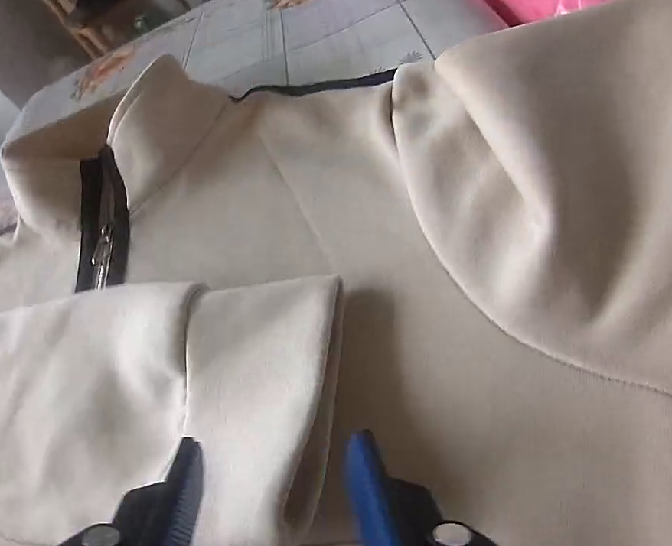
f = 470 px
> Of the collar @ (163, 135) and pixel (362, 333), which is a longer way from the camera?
the collar @ (163, 135)
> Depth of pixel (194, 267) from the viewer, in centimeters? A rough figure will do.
24 cm
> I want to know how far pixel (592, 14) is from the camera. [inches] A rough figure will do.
8 in
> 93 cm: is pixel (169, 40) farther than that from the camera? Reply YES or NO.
NO
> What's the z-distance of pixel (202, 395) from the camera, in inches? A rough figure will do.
7 in
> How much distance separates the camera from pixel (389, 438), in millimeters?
152 mm
